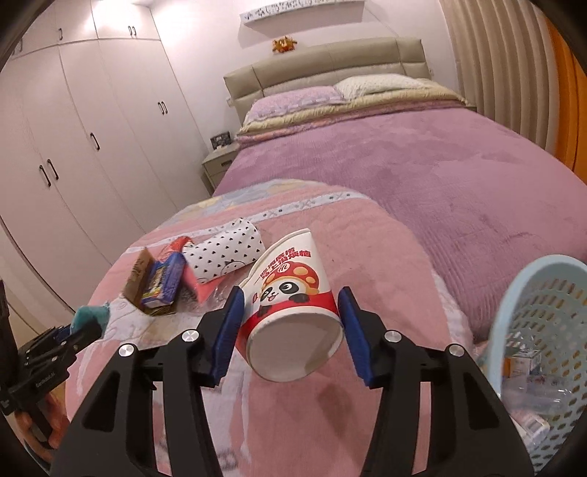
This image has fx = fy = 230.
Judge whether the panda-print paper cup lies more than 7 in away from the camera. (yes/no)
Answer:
No
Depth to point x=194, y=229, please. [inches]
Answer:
13.7 in
